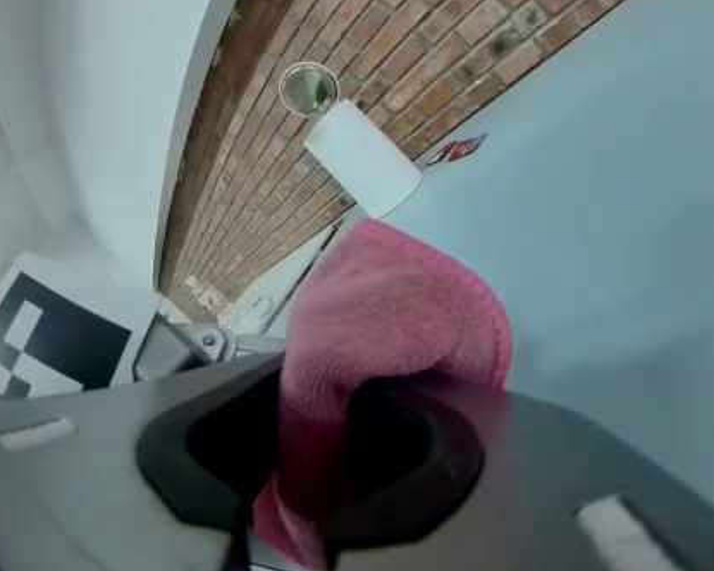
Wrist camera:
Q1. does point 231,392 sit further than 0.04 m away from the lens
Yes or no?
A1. yes

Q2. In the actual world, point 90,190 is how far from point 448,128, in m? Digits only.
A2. 2.734

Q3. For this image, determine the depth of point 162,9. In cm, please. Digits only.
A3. 32.9

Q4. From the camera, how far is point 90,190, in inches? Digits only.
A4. 57.1

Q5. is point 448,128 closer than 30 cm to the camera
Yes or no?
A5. no

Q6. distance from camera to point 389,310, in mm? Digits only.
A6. 93

